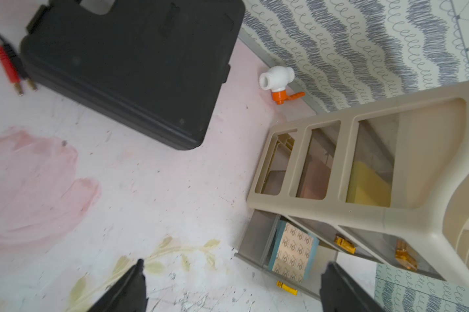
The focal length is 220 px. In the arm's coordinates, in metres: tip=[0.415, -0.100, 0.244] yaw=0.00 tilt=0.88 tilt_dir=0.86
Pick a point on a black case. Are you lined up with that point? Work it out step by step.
Black case: pixel (137, 61)
Spot straight below the gripper: (120, 220)
Offset right in the image ≈ -0.010 m, ignoring height (the point only appears right of the landing spot because of the viewpoint)
Offset up in the image ≈ 0.160 m
Image right, in the arm's axes = (cos(yaw), sin(yaw)) = (cos(0.00), sin(0.00)) = (1.000, 0.000)
Image up, in the arm's axes = (-sin(yaw), cos(yaw)) = (0.000, 1.000)
Move = offset right * image right + offset up * image up = -0.010 * (1.000, 0.000) + 0.160 * (0.000, 1.000) = (-0.010, 0.160) m
New position = tip + move = (0.415, -0.100) + (-0.010, 0.160) = (0.405, 0.060) m
Length of the move = sqrt((-0.010)^2 + 0.160^2) = 0.160 m
Lined up (within 0.02 m)? 0.160 >= 0.02, so no
